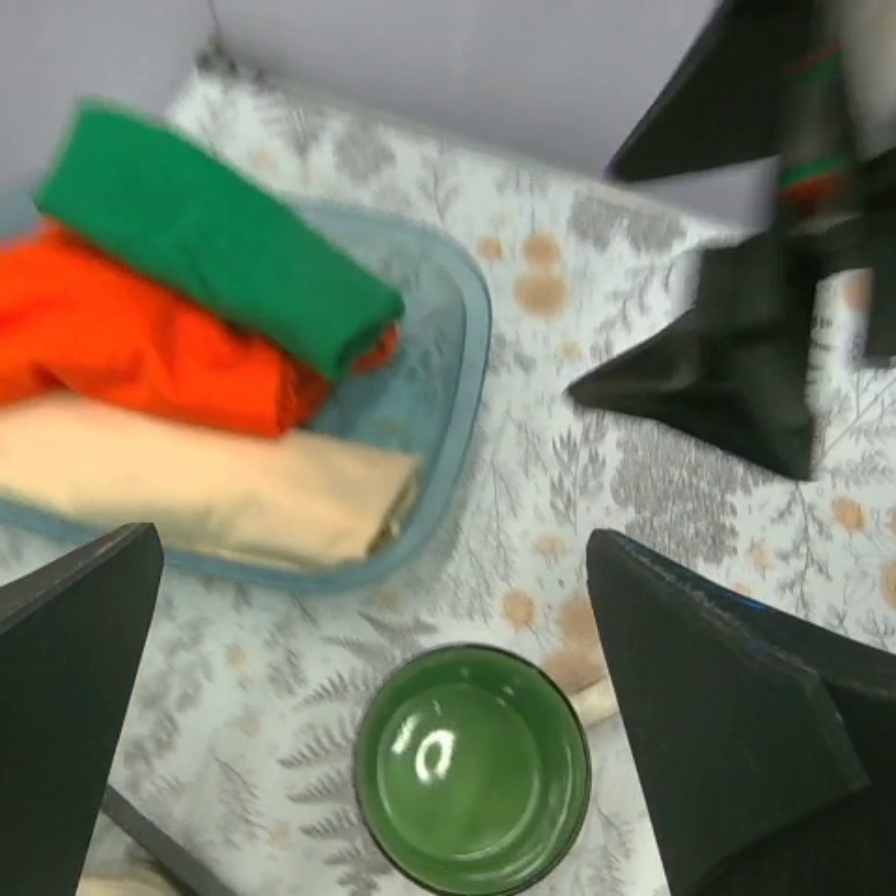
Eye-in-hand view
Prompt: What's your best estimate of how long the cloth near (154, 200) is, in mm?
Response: Somewhere around 226mm.

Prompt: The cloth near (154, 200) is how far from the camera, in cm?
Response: It's 44.1cm away.

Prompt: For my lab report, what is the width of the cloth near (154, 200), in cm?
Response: 7.8cm wide.

